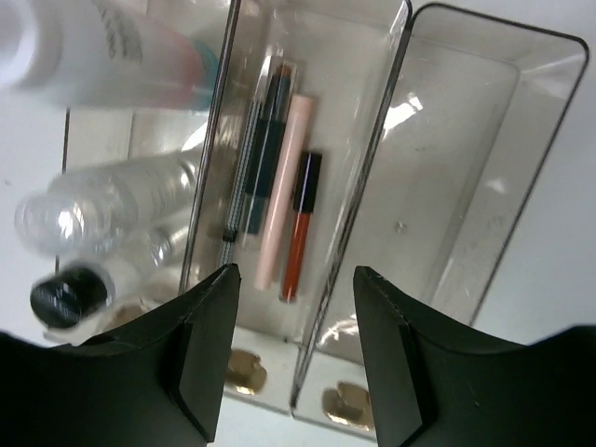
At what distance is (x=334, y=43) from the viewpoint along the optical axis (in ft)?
0.718

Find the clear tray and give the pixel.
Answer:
[549, 122]

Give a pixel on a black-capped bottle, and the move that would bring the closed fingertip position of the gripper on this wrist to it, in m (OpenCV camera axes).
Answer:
(68, 294), offset (-0.113, 0.015, 0.032)

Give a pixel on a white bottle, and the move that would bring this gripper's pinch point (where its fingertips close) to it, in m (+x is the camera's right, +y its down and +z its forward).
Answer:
[94, 47], offset (-0.065, -0.077, -0.031)

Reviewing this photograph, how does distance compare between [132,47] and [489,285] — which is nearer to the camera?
[132,47]

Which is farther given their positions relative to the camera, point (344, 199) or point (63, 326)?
point (344, 199)

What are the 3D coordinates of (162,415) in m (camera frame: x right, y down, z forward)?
(-0.026, 0.038, 0.072)

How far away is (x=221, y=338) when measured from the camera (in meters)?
0.120

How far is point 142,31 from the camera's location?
0.143 m

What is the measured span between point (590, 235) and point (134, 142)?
305 mm

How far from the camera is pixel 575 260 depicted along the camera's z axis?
0.234 m

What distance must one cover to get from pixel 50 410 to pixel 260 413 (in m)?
0.284

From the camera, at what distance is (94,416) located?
54 mm

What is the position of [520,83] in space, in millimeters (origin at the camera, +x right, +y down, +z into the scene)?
(132, -81, 212)

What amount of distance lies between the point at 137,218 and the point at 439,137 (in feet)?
0.587

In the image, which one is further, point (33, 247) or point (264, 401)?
point (264, 401)

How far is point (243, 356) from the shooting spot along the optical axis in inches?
9.64

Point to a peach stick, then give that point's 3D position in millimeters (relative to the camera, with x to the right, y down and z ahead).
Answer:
(281, 186), at (-8, -22, 232)

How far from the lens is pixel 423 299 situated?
254 mm

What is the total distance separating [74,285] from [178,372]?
135 millimetres

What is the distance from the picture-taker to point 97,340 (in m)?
0.075

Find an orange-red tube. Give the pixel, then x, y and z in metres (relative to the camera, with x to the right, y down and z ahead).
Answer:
(300, 228), at (0.004, 0.004, 0.240)
